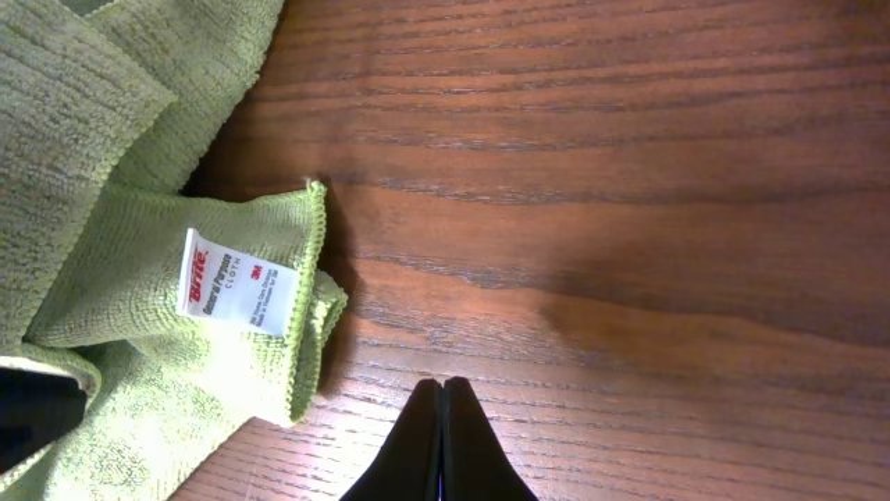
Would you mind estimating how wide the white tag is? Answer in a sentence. I'd put it at 2.0 cm.
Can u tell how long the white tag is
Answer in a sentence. I'd say 3.3 cm.
